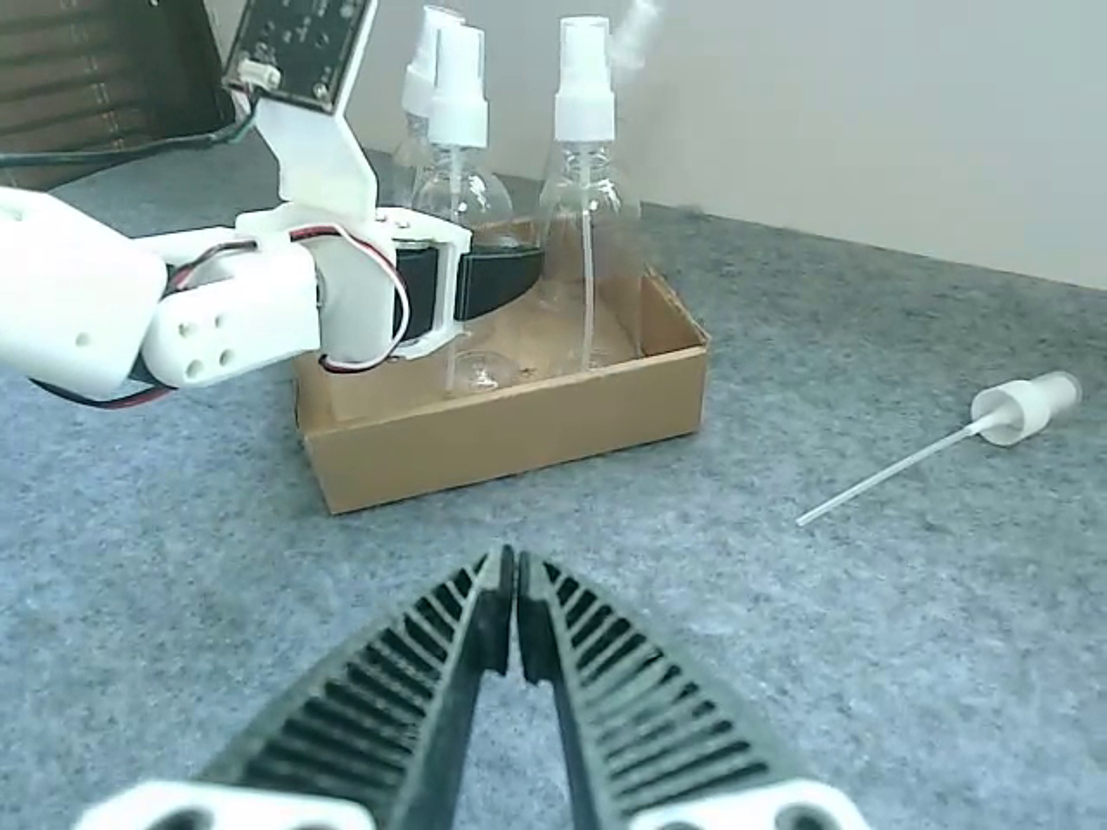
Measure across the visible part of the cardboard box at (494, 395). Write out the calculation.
Physical span ~ 15.3 cm
Edge pixels: (303, 441), (705, 345)
Apparent span = sqrt((705 - 303)**2 + (441 - 345)**2) = 413 px
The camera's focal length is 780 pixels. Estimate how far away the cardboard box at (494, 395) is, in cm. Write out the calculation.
Depth = focal length * physical span / apparent span = 780 * 15.3 / 413 = 28.9 cm
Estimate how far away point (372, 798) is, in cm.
7.8
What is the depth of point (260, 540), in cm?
28.9
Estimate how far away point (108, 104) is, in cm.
63.3
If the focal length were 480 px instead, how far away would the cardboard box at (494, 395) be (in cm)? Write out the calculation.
Depth = focal length * physical span / apparent span = 480 * 15.3 / 413 = 17.8 cm
